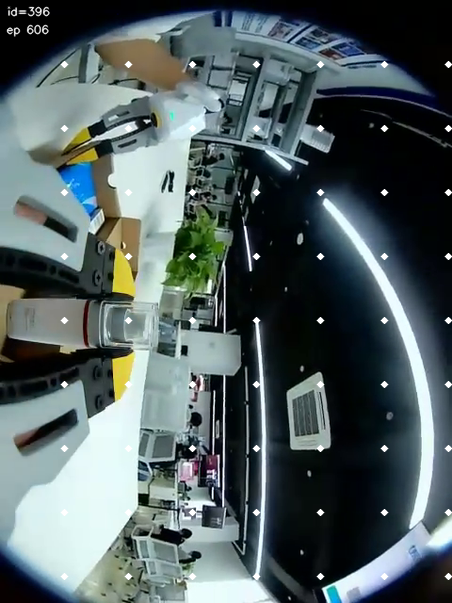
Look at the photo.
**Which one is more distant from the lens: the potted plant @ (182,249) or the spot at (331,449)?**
The spot at (331,449).

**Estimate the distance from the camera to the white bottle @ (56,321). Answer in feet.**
0.3 ft.

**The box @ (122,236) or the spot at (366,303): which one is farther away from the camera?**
The spot at (366,303).

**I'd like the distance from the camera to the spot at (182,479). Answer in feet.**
8.1 ft.

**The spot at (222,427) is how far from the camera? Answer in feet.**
15.7 ft.

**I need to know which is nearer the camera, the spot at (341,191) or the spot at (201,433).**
The spot at (341,191).

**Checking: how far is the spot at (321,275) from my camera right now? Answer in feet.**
8.6 ft.

